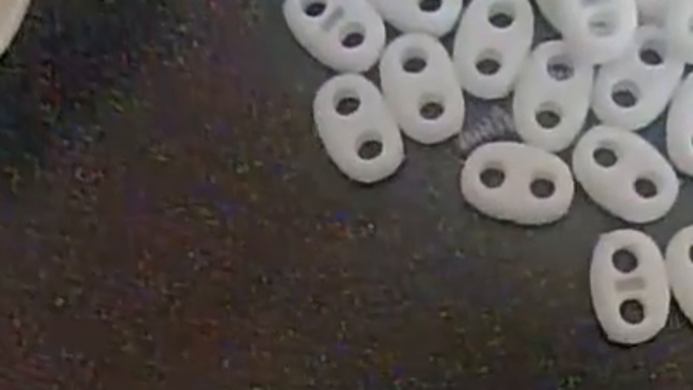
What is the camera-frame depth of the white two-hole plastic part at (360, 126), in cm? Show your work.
Edges: (331, 77), (382, 180)
Actual size parallel to the image plane ≈ 2.3 cm
Size in the image = √((382 - 331)² + (180 - 77)²) = 115 px
Focal length ≈ 1030 px
Distance = focal length · actual size / size in the image = 1030 · 2.3 / 115 = 20.6 cm
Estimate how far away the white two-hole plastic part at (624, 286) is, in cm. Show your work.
Edges: (629, 229), (629, 346)
Actual size parallel to the image plane ≈ 2.3 cm
Size in the image = 346 - 229 = 117 px
Distance = focal length · actual size / size in the image = 1030 · 2.3 / 117 = 20.2 cm
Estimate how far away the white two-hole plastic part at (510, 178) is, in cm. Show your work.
Edges: (459, 181), (574, 182)
Actual size parallel to the image plane ≈ 2.3 cm
Size in the image = √((574 - 459)² + (182 - 181)²) = 115 px
Distance = focal length · actual size / size in the image = 1030 · 2.3 / 115 = 20.6 cm
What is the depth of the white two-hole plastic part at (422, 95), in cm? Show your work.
Edges: (402, 34), (440, 142)
Actual size parallel to the image plane ≈ 2.3 cm
Size in the image = √((440 - 402)² + (142 - 34)²) = 114 px
Distance = focal length · actual size / size in the image = 1030 · 2.3 / 114 = 20.8 cm
